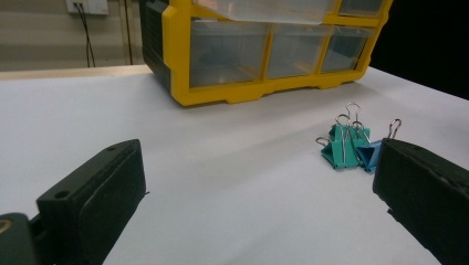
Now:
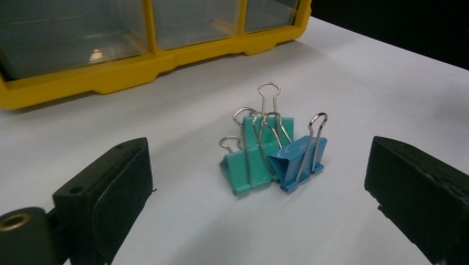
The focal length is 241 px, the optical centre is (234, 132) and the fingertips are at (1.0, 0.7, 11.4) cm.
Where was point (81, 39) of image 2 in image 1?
[211, 67]
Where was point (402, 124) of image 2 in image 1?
[454, 147]
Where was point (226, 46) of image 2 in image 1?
[307, 81]
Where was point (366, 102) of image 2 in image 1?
[422, 129]
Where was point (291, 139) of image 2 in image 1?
[369, 141]
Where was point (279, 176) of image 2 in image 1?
[364, 161]
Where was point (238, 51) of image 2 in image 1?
[314, 85]
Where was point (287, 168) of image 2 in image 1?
[372, 154]
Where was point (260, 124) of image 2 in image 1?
[348, 128]
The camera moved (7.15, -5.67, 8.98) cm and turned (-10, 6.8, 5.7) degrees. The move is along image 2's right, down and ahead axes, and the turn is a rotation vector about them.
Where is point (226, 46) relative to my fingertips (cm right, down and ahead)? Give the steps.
Same point in image 1: (307, 81)
Lens distortion: small
Without the rotation = (307, 81) rotated by (10, -6.8, -5.7) degrees = (272, 31)
Disparity in x = 272 - 226 = 46 px
Pixels from centre = 272 - 234 = 38 px
Depth = (focal length * move right - pixels from centre * move ahead) / disparity = (241 * 7.15 - 38 * 8.98) / 46 = (1723.15 - 341.24) / 46 = 1381.91 / 46 = 30.0 cm
Right of the camera = (x - centre x) * depth / focal length = (226 - 234) * 30.0 / 241 = -1.0 cm
Down from the camera = (y - centre y) * depth / focal length = (46 - 132) * 30.0 / 241 = -10.7 cm
From the fingertips = (right, down, depth) - fingertips = (-1.0, -10.7, 30.0) - (1.0, 0.7, 11.4) = (-2.0, -11.4, 18.6) cm
Would closing now pinch that exact spot? no
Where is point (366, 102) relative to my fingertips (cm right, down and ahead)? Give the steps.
Same point in image 1: (422, 129)
Lens distortion: small
Without the rotation = (422, 129) rotated by (10, -6.8, -5.7) degrees = (380, 72)
Disparity in y = 72 - 102 = -30 px
Pixels from centre = 72 - 132 = -60 px
Depth = (focal length * move down - pixels from centre * move ahead) / disparity = (241 * (-5.67) - (-60) * 8.98) / (-30) = (-1366.47 - (-538.8)) / (-30) = -827.67 / (-30) = 27.6 cm
Right of the camera = (x - centre x) * depth / focal length = (366 - 234) * 27.6 / 241 = 15.1 cm
Down from the camera = (y - centre y) * depth / focal length = (102 - 132) * 27.6 / 241 = -3.4 cm
From the fingertips = (right, down, depth) - fingertips = (15.1, -3.4, 27.6) - (1.0, 0.7, 11.4) = (14.1, -4.1, 16.2) cm
Would closing now pinch that exact spot? no
